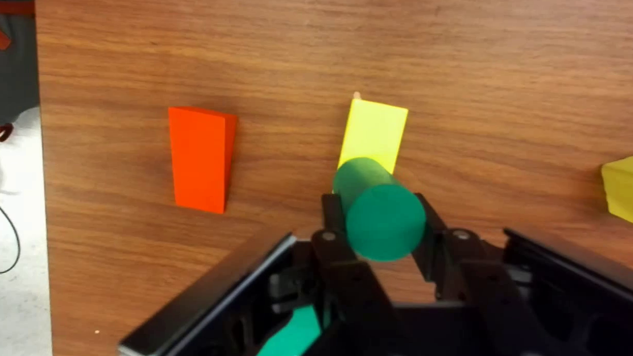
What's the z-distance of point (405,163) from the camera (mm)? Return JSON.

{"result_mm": 218}

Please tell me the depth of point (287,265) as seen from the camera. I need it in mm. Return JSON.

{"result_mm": 116}

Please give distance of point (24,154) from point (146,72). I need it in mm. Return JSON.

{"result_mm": 1214}

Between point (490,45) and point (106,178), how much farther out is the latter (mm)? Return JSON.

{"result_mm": 39}

